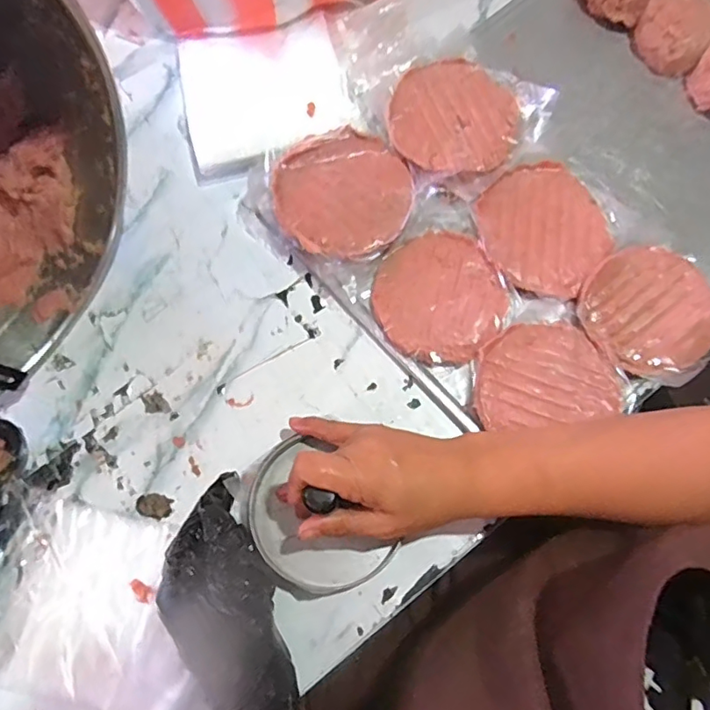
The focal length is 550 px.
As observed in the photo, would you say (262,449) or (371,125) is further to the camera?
(371,125)

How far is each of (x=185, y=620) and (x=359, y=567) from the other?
0.394 ft

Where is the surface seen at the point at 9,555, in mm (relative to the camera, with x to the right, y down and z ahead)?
(-254, 149, 401)

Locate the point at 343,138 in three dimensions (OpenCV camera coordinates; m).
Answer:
(-0.009, -0.177, 0.475)

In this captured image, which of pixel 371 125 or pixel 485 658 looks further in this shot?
pixel 371 125

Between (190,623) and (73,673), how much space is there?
4.85 inches

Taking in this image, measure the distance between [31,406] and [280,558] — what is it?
23.2 centimetres

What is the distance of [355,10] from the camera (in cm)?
52.7

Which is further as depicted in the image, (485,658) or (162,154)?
(162,154)

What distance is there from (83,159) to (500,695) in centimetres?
45.2

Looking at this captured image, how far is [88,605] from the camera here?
1.252 feet

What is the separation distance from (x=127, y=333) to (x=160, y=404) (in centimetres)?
6.7

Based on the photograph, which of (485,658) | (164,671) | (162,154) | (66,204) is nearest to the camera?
(485,658)

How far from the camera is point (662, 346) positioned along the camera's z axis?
42.7 cm

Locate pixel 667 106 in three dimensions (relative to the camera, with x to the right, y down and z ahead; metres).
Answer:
(0.283, -0.222, 0.514)

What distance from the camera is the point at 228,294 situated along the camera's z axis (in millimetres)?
468

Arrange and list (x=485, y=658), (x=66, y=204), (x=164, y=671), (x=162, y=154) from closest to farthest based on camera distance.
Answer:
(x=485, y=658) < (x=164, y=671) < (x=66, y=204) < (x=162, y=154)

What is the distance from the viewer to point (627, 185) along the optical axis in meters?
0.49

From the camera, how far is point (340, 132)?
475mm

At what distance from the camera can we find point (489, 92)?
49.3 cm

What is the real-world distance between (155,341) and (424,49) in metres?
0.34

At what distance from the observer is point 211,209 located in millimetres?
492

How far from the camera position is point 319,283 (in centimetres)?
46.6
